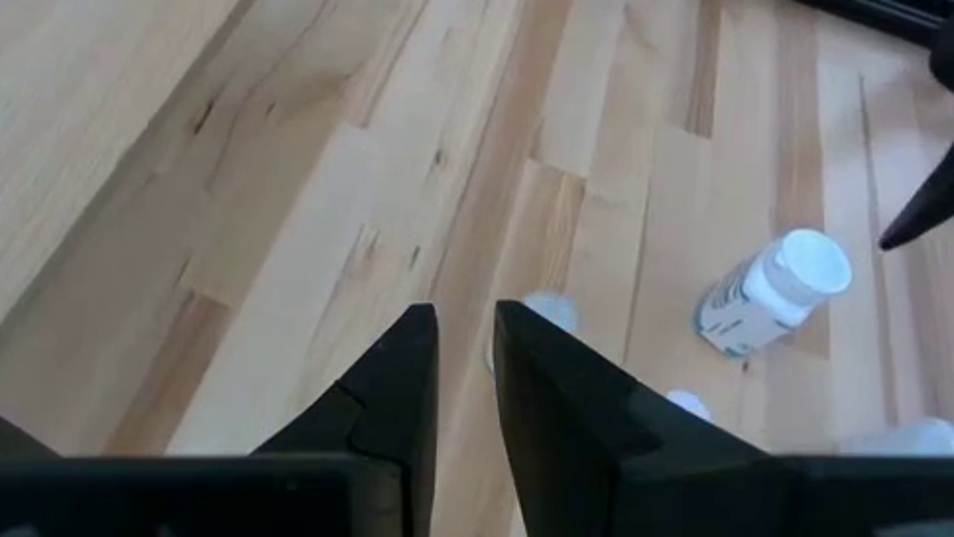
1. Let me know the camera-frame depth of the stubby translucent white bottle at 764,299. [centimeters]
34.6 cm
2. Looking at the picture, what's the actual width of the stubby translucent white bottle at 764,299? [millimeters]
44 mm
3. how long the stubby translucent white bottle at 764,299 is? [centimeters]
9.0 cm
